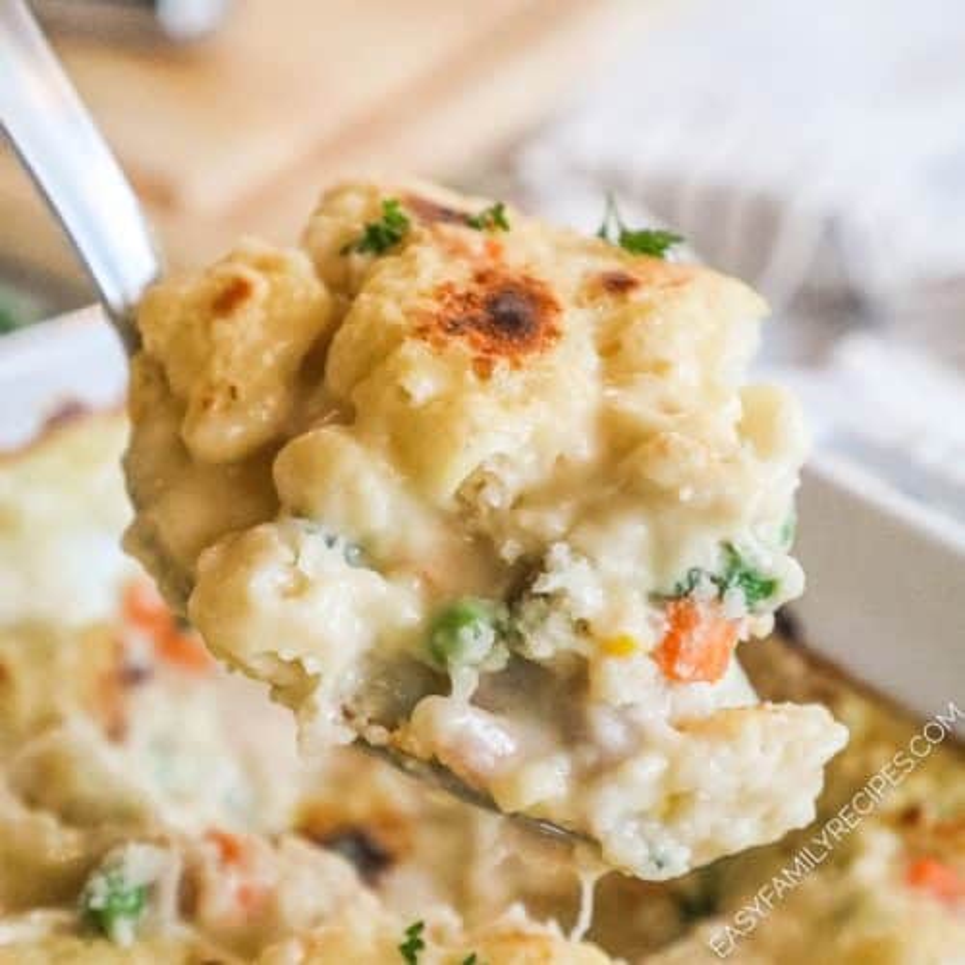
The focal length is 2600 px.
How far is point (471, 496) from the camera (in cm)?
24.0
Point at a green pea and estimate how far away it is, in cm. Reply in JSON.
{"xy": [466, 632], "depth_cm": 23.9}
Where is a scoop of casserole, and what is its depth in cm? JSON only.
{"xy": [487, 514], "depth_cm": 24.1}
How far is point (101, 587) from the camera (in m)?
0.327
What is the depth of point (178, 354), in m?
0.256
